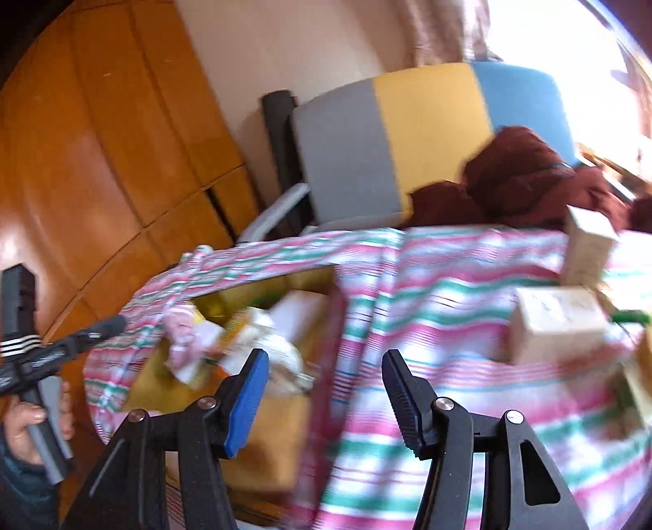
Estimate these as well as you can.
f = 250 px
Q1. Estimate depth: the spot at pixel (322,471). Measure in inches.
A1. Looks like 5.6 in.

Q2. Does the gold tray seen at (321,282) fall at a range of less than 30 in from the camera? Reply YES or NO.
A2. YES

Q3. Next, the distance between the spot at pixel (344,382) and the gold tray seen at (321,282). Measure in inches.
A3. About 4.9 in.

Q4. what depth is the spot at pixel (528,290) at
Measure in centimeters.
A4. 17.1 cm, roughly.

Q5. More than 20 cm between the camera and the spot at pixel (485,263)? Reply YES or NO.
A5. YES

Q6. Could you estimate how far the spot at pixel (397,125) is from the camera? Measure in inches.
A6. Approximately 30.3 in.

